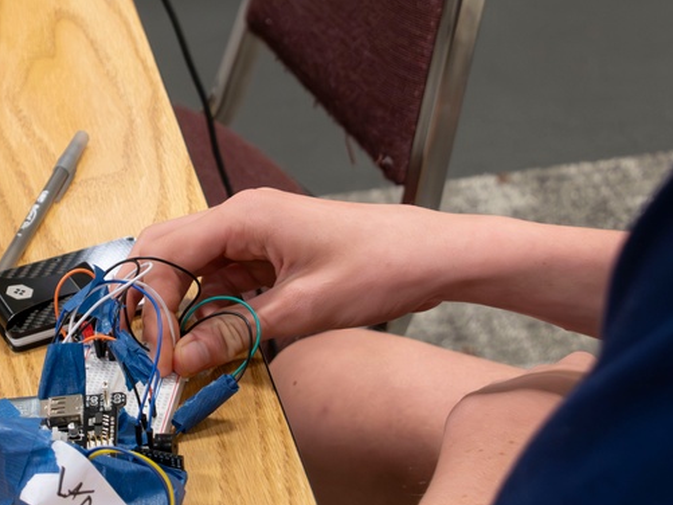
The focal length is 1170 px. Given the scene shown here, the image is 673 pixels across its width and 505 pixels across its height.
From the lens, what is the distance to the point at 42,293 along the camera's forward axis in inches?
27.1

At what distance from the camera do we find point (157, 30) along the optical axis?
87.5 inches

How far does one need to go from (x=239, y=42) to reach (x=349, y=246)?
668 millimetres

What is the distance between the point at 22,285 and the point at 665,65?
1.97 metres

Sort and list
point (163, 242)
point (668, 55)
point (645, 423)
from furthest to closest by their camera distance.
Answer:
point (668, 55) → point (163, 242) → point (645, 423)

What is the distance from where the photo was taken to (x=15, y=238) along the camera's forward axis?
2.44 feet

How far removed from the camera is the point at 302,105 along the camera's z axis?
7.33 feet

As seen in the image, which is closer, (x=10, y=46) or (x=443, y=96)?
(x=10, y=46)

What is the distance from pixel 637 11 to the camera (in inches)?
100

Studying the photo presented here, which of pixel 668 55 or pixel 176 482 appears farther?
pixel 668 55

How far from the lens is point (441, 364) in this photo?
3.05 ft

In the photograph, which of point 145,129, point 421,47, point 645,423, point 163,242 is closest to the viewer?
point 645,423

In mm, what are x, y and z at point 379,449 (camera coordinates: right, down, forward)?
(31, 146, 876)

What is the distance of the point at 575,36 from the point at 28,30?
1.72 m

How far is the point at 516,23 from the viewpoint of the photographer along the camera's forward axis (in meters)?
2.47

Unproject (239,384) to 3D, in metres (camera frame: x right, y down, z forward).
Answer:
(-0.06, 0.08, 0.67)

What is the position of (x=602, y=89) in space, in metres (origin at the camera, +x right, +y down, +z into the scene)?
(0.52, -0.32, 2.34)

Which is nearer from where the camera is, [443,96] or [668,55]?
[443,96]

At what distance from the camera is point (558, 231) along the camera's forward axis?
0.82 metres

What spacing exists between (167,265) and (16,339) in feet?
0.32

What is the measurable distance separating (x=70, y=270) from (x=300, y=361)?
273mm

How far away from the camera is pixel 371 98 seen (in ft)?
3.83

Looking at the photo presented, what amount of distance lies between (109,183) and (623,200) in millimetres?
1466
